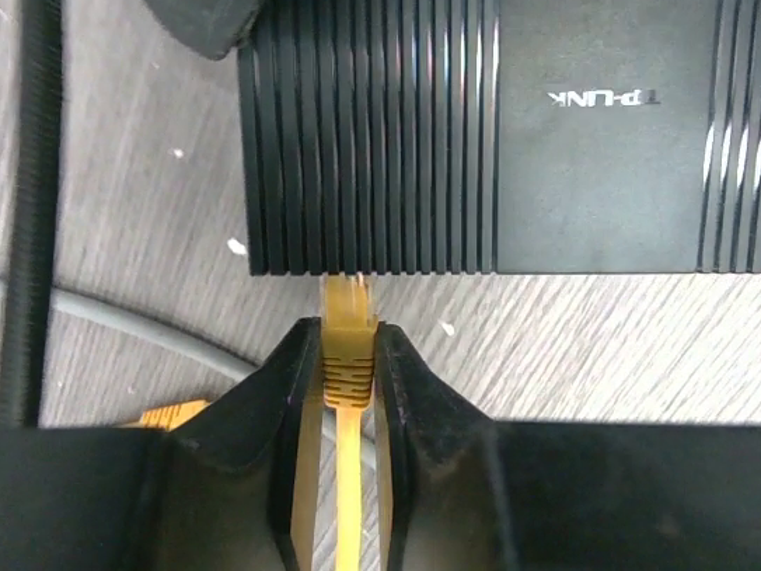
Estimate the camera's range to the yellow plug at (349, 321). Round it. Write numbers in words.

Fourteen centimetres

